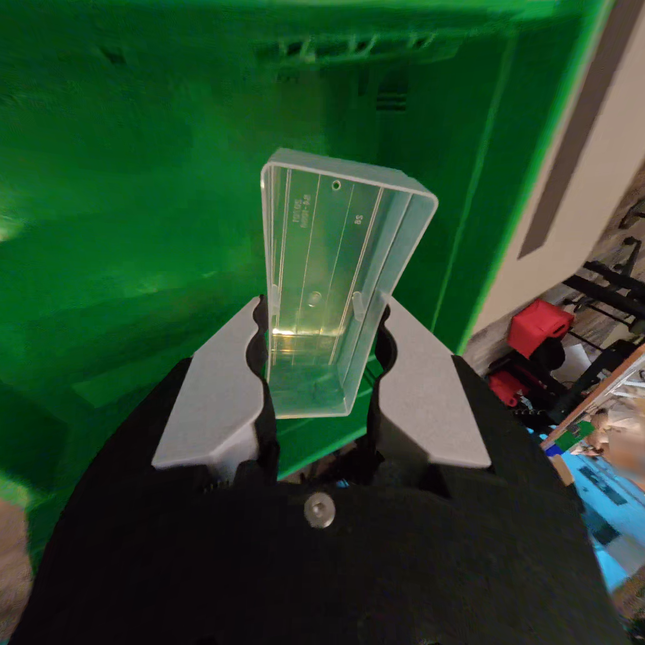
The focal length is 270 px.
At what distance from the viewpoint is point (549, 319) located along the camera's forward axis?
2.075m

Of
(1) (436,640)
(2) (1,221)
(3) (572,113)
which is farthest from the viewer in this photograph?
(3) (572,113)

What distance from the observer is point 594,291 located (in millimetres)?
1732

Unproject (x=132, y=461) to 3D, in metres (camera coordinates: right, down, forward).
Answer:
(-0.042, 0.031, 0.060)

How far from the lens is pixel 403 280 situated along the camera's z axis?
209mm

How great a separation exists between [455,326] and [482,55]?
0.450 feet

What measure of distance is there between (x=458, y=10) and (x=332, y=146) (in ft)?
0.350

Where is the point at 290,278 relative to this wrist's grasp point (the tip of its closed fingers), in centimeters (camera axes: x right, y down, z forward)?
(-1.7, -0.7, -1.6)

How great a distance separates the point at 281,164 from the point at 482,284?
0.129 metres

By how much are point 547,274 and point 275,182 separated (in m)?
0.490

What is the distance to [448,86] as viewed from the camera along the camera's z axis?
0.129m

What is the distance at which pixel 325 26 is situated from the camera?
70mm

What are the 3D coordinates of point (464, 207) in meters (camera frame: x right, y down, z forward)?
(0.076, -0.062, 0.146)

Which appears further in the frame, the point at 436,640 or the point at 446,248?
the point at 446,248

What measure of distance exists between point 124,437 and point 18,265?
138 millimetres

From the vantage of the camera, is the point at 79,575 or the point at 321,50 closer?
the point at 79,575

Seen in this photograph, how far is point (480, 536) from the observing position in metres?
0.046

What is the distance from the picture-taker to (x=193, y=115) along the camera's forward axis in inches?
5.20

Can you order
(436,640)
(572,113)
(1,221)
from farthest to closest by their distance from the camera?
(572,113)
(1,221)
(436,640)

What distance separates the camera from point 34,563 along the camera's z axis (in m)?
0.147

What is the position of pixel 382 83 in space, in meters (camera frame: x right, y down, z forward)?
(0.035, -0.137, 0.155)

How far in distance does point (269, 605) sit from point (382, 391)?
0.167 feet

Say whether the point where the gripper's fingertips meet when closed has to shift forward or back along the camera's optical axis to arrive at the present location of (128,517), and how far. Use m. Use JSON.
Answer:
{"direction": "back", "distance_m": 0.101}

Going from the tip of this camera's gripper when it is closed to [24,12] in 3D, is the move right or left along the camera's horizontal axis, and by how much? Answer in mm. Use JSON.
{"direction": "left", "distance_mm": 53}

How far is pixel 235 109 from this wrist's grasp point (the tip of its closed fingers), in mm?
105

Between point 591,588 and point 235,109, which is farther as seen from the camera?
point 235,109

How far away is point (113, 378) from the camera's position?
0.641 ft
